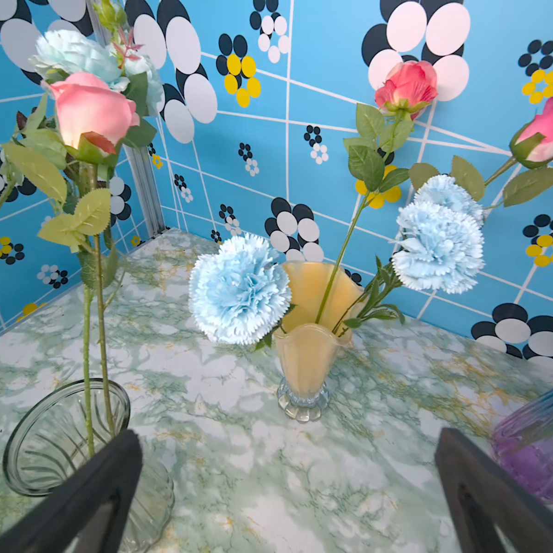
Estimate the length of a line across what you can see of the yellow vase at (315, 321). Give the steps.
Real span ≈ 25.2 cm
Edges: (302, 422), (324, 263)
Span in the image = √((324 − 302)² + (422 − 263)²) = 161 px
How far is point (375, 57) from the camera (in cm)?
48.9
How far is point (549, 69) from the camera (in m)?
0.40
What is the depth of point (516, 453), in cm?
43.2
